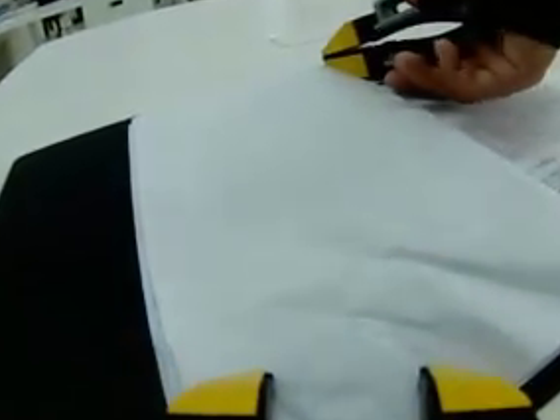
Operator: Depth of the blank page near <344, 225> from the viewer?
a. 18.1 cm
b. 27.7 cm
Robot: a. 18.1 cm
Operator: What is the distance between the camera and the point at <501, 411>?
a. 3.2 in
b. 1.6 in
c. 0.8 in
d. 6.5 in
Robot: a. 3.2 in
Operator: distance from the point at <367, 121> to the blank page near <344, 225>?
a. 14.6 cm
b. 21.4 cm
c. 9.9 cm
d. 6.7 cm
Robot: c. 9.9 cm
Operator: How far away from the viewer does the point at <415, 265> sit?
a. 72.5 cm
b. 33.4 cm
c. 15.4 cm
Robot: c. 15.4 cm
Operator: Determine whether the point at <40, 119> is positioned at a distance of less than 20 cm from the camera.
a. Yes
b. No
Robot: b. No
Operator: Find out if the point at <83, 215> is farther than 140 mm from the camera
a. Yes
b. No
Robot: a. Yes
